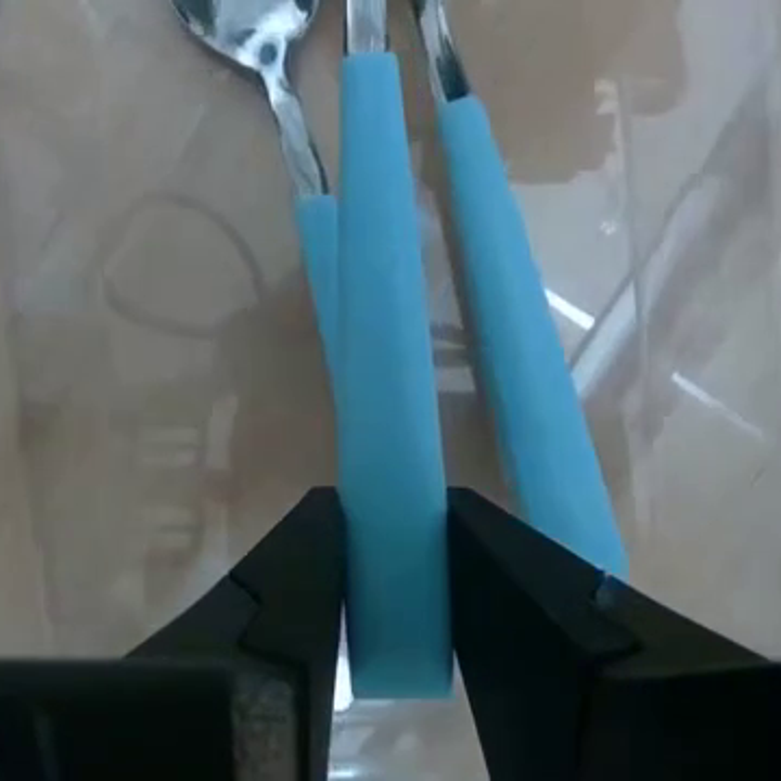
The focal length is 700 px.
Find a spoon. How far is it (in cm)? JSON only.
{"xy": [265, 35], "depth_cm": 12.9}
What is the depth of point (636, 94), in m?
0.131
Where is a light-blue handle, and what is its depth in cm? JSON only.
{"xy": [541, 421], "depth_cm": 12.3}
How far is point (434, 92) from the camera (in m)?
0.126
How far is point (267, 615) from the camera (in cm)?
6.5
